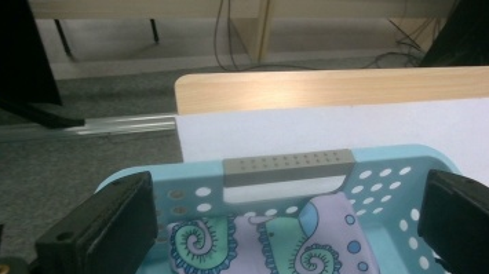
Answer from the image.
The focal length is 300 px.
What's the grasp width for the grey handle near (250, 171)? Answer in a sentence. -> The grey handle near (250, 171) is roughly 1.5 cm across.
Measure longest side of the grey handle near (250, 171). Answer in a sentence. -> Along its longest axis, the grey handle near (250, 171) measures 7.8 cm.
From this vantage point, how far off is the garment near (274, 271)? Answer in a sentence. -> Along the camera's viewing axis, the garment near (274, 271) is 18.8 cm out.
